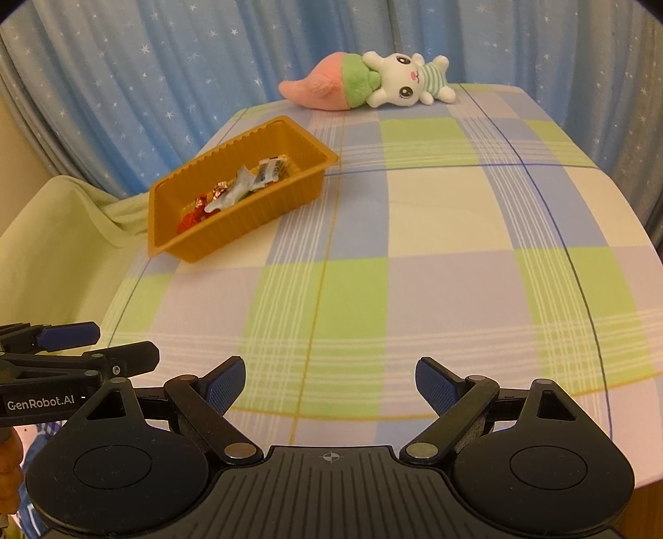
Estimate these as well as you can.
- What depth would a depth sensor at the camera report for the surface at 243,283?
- About 365 mm
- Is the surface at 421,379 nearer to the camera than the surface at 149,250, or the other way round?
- The surface at 421,379
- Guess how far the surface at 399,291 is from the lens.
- About 311 mm
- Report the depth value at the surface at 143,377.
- About 313 mm
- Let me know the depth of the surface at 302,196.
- About 409 mm
